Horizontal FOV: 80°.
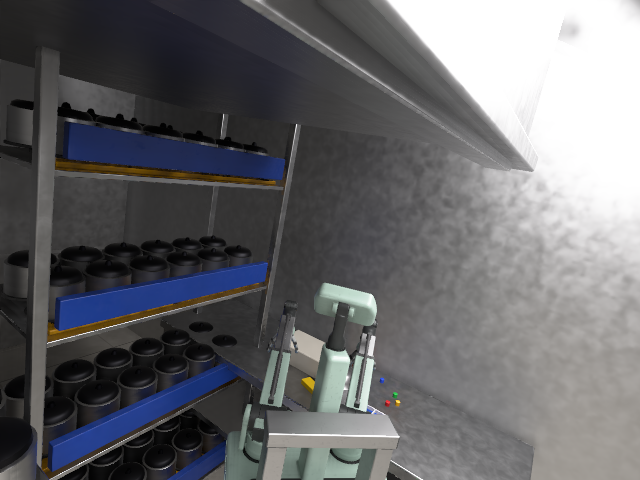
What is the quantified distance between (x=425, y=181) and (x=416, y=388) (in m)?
1.267

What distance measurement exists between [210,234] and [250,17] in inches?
97.43

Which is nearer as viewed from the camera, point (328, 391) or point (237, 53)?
point (237, 53)

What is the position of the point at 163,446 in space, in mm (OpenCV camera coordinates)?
(-941, 1242, 2276)

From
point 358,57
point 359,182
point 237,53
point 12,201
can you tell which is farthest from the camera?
point 12,201

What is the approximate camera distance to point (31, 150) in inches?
51.57

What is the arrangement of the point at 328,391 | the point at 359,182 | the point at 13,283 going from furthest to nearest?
the point at 359,182 → the point at 13,283 → the point at 328,391

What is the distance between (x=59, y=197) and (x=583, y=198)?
394.0 cm

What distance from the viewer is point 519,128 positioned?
944mm

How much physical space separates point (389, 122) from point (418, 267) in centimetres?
119.7

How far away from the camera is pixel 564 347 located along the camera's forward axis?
74.68 inches

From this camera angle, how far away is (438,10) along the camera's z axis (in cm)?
35.8

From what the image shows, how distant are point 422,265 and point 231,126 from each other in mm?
1865

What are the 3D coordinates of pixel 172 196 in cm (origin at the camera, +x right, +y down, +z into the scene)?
(-136.7, -40.3, 350.7)

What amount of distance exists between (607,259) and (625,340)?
384mm

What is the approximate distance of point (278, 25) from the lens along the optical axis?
27.0 cm

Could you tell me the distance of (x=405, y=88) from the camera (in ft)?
1.510

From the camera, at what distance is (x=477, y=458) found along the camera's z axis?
5.950 feet

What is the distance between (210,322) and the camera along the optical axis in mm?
2640

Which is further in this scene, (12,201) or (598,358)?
(12,201)

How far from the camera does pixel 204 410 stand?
8.247 feet

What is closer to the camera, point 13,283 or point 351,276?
point 13,283

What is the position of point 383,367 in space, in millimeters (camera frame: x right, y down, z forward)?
(411, 826, 2452)
